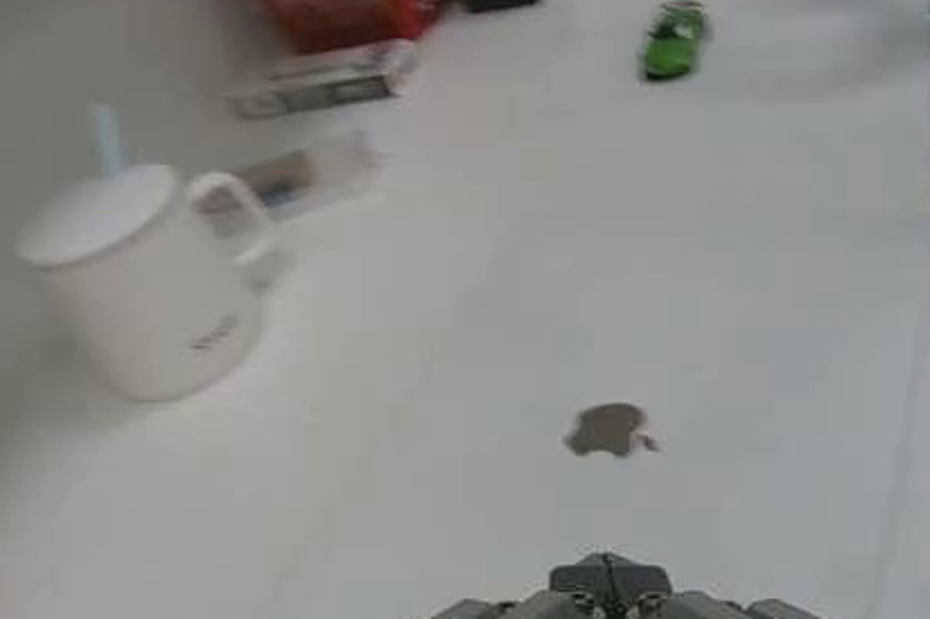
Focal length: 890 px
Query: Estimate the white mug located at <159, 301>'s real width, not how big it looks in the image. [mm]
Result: 120 millimetres
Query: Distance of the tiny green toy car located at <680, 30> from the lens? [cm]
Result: 61.4 centimetres
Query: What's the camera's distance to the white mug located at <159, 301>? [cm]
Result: 43.1 centimetres
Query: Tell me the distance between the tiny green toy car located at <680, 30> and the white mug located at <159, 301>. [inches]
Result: 15.4 inches
